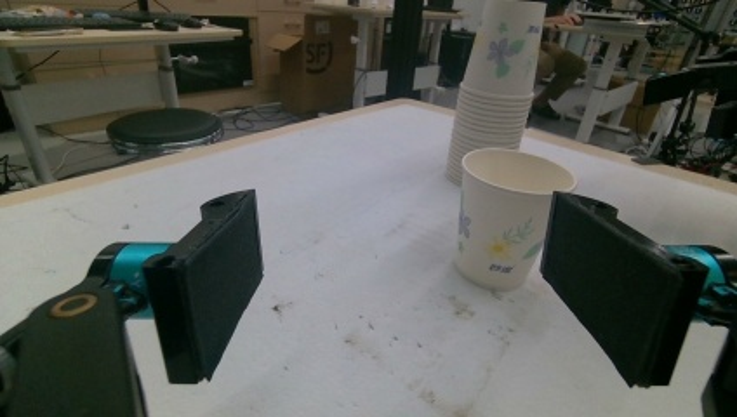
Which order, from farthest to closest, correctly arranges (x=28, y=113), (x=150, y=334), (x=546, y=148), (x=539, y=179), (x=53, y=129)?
(x=53, y=129)
(x=28, y=113)
(x=546, y=148)
(x=539, y=179)
(x=150, y=334)

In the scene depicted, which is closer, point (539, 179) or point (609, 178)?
point (539, 179)

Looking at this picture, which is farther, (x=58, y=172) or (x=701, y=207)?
(x=58, y=172)

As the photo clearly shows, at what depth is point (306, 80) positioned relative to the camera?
251.2 cm

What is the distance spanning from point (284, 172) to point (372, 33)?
2148 mm

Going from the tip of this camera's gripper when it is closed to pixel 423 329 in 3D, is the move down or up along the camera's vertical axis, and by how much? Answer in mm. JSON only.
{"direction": "down", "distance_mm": 65}

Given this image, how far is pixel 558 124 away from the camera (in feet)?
10.102

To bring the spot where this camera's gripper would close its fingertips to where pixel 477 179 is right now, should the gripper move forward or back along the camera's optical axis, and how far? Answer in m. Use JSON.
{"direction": "forward", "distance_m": 0.118}

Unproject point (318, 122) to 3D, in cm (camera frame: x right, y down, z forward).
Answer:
(-7.6, -13.1, 57.2)

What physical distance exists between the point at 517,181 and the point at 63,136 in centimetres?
244.6

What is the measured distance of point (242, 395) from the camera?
18.1 cm

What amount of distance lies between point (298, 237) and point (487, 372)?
16.9 centimetres

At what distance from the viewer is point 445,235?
0.319 meters

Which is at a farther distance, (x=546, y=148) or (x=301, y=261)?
(x=546, y=148)

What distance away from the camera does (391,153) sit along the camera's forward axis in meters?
0.477

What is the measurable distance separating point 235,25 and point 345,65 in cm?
75.9

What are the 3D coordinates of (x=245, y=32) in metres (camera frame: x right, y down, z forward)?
(-0.834, -1.198, 2.548)

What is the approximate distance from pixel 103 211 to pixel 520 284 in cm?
33.7

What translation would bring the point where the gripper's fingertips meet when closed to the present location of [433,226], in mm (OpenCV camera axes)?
(47, 8, 217)

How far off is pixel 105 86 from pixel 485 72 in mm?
1779

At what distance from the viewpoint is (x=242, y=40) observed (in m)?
2.592

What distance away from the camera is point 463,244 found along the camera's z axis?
0.264 m

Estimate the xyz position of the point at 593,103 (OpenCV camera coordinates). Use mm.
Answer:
(1202, -563, 2005)

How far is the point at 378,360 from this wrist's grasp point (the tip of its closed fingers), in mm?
118

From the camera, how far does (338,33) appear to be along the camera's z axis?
2476 millimetres

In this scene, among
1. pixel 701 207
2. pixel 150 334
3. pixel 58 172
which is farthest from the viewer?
pixel 58 172

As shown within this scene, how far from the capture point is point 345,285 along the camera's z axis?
0.837 feet
